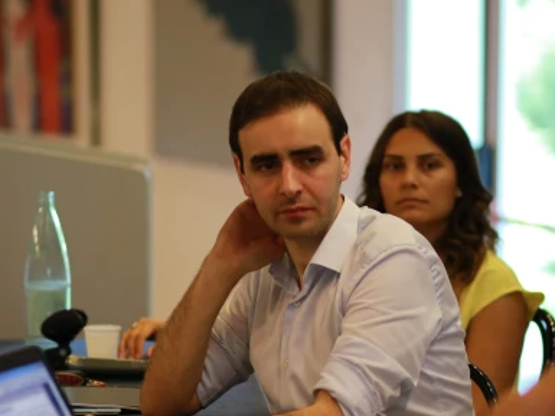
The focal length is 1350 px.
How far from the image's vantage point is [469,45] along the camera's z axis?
5754 millimetres

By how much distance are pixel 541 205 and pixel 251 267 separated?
3330 millimetres

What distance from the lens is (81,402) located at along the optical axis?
2588 millimetres

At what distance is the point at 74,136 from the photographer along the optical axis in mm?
7975

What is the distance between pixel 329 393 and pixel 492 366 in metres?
1.02

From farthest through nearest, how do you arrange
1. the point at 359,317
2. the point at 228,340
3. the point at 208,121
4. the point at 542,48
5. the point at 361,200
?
the point at 208,121 > the point at 542,48 > the point at 361,200 > the point at 228,340 > the point at 359,317

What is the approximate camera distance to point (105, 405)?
2.59m

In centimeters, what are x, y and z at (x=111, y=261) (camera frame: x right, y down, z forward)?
(-46, 15, 373)

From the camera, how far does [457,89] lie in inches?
230

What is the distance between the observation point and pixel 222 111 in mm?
6587

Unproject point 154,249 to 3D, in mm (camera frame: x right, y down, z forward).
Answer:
(-658, 225, 7294)

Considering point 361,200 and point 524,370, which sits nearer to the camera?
point 361,200

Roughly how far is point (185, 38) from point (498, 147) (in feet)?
6.43

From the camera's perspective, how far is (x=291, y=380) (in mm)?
2334

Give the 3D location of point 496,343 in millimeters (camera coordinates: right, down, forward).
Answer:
(491, 303, 3012)

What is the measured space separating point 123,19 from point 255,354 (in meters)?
5.33

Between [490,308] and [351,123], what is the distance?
3.04 metres

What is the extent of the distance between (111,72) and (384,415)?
18.7 feet

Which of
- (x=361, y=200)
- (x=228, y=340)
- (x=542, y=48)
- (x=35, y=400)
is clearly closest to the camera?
(x=35, y=400)

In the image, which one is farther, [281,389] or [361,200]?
[361,200]

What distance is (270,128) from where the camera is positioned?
236 cm

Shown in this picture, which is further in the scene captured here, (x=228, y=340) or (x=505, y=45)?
(x=505, y=45)

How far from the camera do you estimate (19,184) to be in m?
3.73
